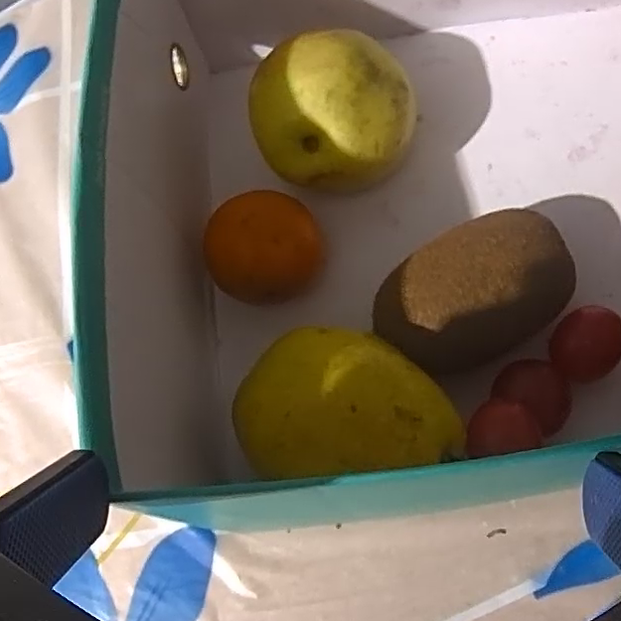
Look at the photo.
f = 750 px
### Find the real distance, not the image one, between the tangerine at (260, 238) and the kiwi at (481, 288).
7.5 centimeters.

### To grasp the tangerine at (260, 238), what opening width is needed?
4.2 centimeters.

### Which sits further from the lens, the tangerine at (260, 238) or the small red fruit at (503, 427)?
The tangerine.

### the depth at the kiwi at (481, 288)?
23.0 centimeters.

